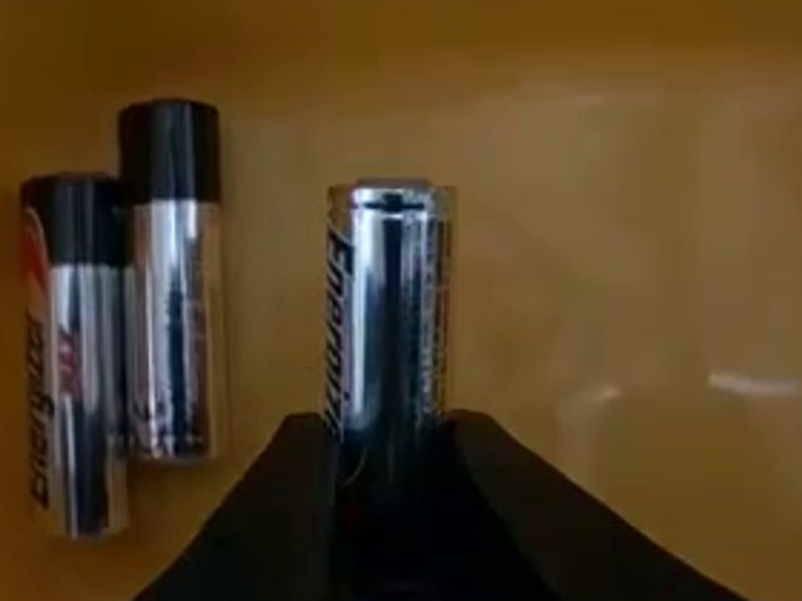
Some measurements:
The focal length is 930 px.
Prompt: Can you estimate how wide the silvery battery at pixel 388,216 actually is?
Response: Maybe 1.3 cm.

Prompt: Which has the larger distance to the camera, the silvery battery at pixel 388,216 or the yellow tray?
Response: The yellow tray.

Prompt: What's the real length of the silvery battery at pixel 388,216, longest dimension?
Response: My estimate is 3.5 cm.

